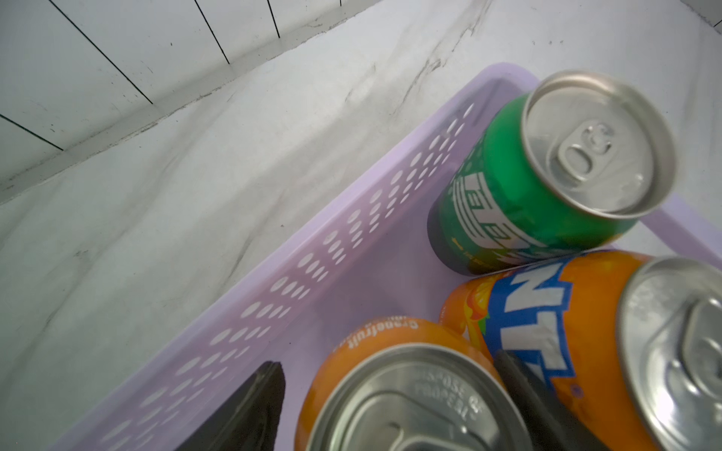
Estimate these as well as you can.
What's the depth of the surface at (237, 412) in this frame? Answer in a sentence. Seen from the camera, the surface at (237, 412) lies at a depth of 2.7 in.
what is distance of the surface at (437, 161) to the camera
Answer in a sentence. Judging by eye, the surface at (437, 161) is 6.4 in from the camera.
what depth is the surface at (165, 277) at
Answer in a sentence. From the viewpoint of this photo, the surface at (165, 277) is 6.6 in away.
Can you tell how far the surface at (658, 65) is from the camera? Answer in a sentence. Along the camera's viewing axis, the surface at (658, 65) is 9.7 in out.
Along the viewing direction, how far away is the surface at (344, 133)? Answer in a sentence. From the lens, the surface at (344, 133) is about 8.0 in away.
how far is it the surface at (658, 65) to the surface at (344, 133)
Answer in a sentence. The surface at (658, 65) and the surface at (344, 133) are 12.4 in apart.
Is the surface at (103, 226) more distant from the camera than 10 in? no
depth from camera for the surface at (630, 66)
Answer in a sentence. The surface at (630, 66) has a depth from the camera of 9.6 in.
